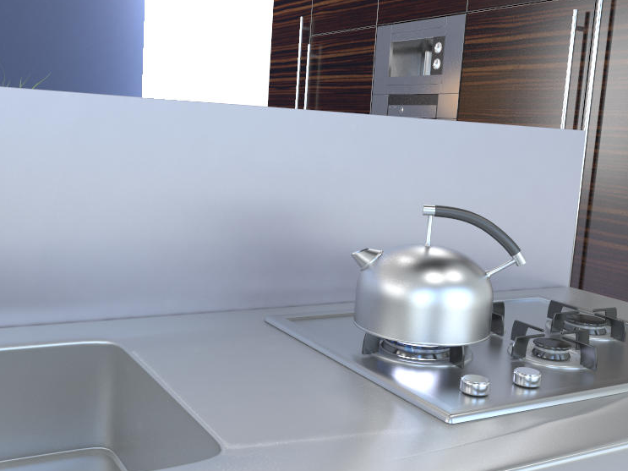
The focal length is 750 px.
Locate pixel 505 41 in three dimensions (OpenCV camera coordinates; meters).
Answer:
(0.93, -0.94, 3.64)

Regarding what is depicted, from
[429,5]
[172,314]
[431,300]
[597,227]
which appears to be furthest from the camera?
[429,5]

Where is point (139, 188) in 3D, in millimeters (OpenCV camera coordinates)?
(-308, -82, 1310)

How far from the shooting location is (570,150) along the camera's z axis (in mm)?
1845

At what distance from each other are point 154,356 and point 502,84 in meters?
2.93

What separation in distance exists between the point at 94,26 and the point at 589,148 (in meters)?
5.57

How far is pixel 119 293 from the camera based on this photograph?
4.33 feet

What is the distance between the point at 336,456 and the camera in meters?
0.83

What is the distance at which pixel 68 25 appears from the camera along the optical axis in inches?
285

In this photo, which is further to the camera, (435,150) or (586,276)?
(586,276)

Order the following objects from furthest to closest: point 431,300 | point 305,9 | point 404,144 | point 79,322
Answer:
point 305,9
point 404,144
point 79,322
point 431,300

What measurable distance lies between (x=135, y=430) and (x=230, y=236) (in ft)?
1.41

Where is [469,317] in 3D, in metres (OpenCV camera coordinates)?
(0.23, 0.12, 1.13)

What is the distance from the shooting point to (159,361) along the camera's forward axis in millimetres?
1110

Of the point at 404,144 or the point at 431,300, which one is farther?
the point at 404,144

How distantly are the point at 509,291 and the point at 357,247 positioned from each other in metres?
0.45

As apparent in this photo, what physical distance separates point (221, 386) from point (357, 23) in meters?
4.02

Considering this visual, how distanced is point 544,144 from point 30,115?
3.84ft

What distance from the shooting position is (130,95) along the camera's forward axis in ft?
25.1

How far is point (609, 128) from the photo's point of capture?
3.15 m

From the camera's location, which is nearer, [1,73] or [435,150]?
[435,150]

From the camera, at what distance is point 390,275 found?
1146mm

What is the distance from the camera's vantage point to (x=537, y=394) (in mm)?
1045
